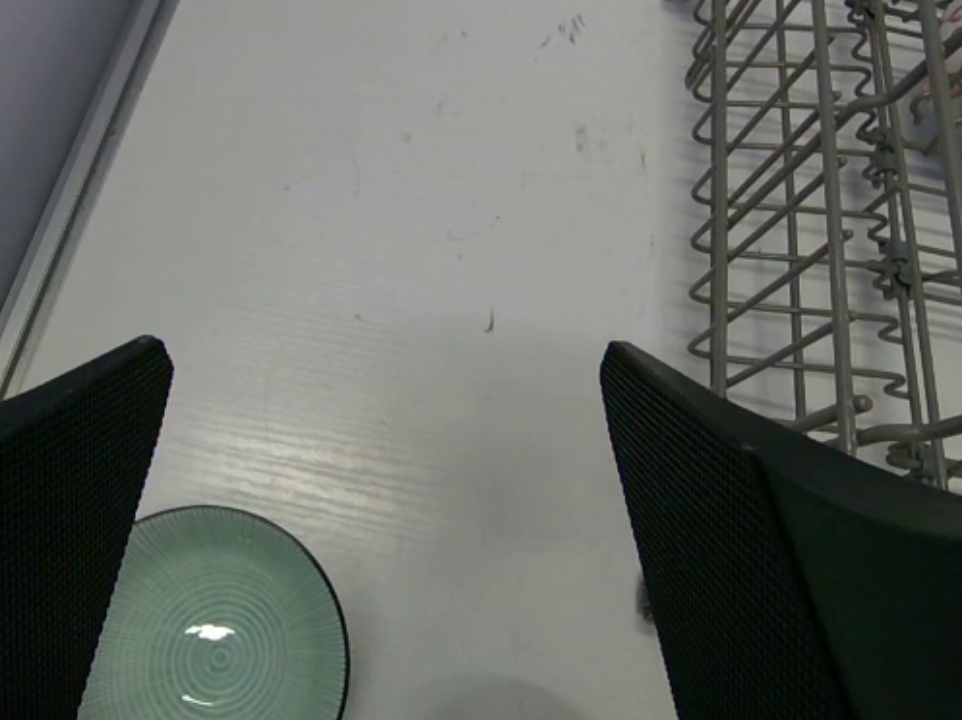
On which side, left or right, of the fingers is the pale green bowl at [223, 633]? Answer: Looks like left.
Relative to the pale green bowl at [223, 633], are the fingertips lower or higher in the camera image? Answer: The fingertips are higher in the camera image.
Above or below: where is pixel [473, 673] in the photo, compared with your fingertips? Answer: Pixel [473, 673] appears below the fingertips in the photo.
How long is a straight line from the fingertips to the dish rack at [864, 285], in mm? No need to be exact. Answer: My estimate: 384 mm.
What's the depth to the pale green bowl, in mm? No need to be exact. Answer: 313 mm, roughly.
